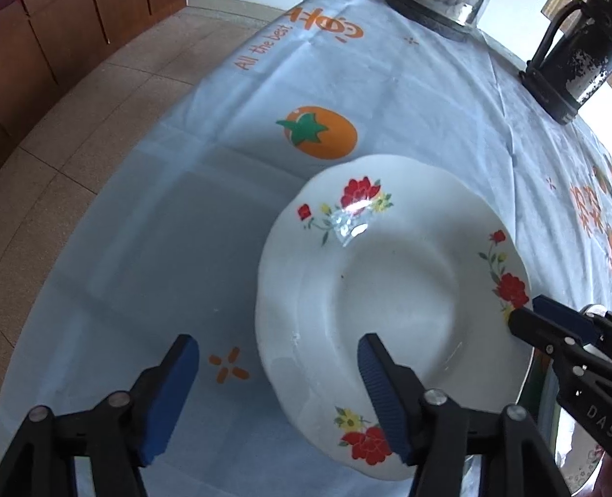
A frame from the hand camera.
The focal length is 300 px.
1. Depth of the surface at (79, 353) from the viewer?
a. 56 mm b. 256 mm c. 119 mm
c
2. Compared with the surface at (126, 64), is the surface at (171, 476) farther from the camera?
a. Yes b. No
b
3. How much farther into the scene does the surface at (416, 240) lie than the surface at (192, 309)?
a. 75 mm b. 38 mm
b
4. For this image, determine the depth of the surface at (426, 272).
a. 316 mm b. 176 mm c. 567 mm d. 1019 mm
b
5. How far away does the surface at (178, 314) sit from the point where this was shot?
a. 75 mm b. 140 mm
b
